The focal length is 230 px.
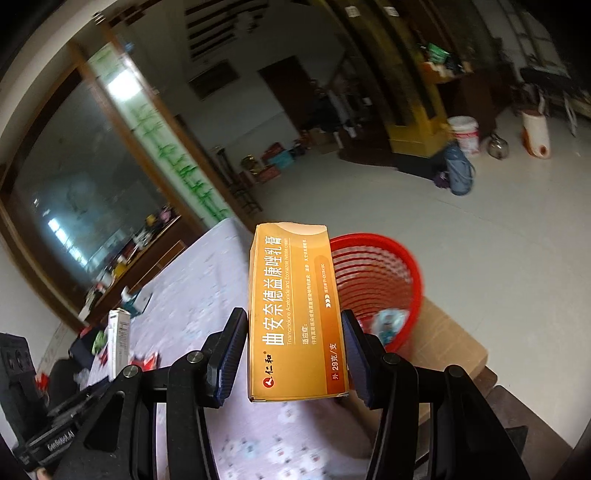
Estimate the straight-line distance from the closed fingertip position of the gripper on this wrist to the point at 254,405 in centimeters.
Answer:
16.9

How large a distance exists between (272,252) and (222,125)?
4.782 meters

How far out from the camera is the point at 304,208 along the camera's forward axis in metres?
2.443

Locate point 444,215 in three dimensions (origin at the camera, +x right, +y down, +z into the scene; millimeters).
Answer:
(1028, -266, 1260)

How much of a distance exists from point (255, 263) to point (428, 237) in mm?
1415

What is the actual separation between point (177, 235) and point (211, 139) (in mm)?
3640

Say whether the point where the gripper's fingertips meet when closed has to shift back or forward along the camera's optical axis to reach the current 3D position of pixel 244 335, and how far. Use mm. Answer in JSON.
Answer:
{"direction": "back", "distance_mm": 28}

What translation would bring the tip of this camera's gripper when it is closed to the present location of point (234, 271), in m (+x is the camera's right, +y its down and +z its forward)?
(-0.127, 0.000, 0.368)

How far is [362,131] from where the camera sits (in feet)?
8.533

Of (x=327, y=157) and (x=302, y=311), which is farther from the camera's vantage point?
(x=327, y=157)

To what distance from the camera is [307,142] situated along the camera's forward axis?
4.193 metres

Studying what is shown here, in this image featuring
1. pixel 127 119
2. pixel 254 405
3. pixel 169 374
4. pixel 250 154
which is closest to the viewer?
pixel 169 374

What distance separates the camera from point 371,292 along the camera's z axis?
341 millimetres

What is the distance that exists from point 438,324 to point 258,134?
186.89 inches

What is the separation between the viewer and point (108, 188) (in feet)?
3.456

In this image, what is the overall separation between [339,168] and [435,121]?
1513 mm

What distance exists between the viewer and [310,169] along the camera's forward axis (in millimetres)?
3339

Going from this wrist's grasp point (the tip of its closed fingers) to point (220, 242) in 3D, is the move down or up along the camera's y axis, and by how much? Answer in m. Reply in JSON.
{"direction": "up", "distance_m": 0.077}

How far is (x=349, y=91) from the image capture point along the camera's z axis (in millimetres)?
2490

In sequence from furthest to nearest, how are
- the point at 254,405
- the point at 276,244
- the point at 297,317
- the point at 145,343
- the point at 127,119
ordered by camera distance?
the point at 127,119
the point at 145,343
the point at 254,405
the point at 276,244
the point at 297,317

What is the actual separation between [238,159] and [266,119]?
1.057m

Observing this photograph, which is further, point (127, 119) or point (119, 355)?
point (127, 119)

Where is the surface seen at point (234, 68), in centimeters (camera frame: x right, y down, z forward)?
(-115.1, -380.1, 336.8)

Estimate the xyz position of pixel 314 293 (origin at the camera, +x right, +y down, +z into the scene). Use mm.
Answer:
(12, 20, 115)

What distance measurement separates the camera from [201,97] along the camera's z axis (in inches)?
137.82

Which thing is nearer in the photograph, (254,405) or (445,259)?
(254,405)

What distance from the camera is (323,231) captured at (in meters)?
0.143
